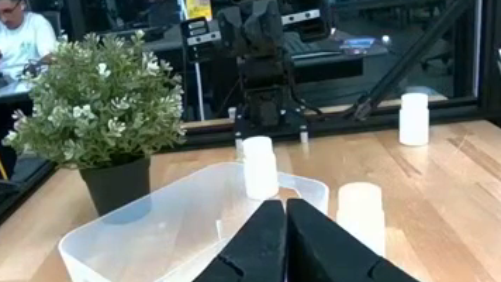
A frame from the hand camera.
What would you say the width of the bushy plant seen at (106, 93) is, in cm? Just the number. 15.6
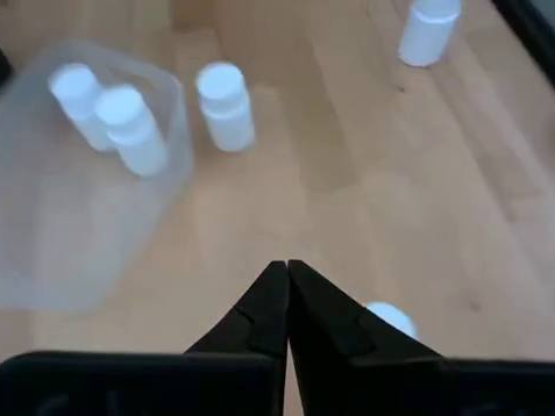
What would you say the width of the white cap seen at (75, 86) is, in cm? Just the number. 3.4
